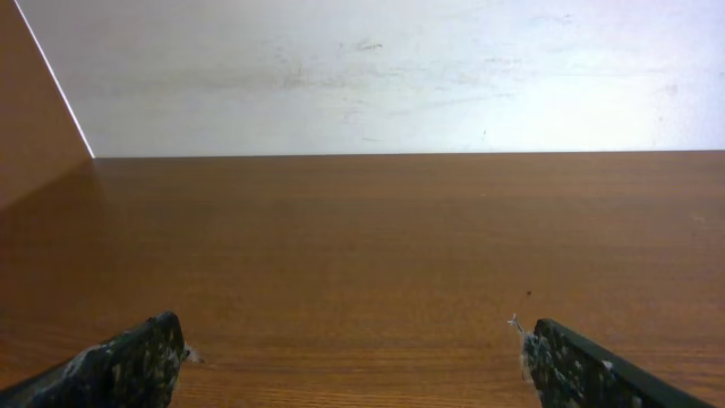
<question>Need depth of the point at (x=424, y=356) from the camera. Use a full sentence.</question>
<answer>The point at (x=424, y=356) appears at a camera distance of 28.0 cm.</answer>
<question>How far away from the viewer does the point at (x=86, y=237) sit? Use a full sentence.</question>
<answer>The point at (x=86, y=237) lies at roughly 43.6 cm from the camera.</answer>
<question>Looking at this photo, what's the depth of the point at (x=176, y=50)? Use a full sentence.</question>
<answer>The image puts the point at (x=176, y=50) at a depth of 56.5 cm.</answer>
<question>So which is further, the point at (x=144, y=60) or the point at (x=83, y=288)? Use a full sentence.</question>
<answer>Of the point at (x=144, y=60) and the point at (x=83, y=288), the more remote from the camera is the point at (x=144, y=60).</answer>
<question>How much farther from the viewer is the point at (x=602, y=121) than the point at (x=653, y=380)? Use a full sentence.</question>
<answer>From the camera, the point at (x=602, y=121) is more distant than the point at (x=653, y=380) by 51.3 cm.</answer>
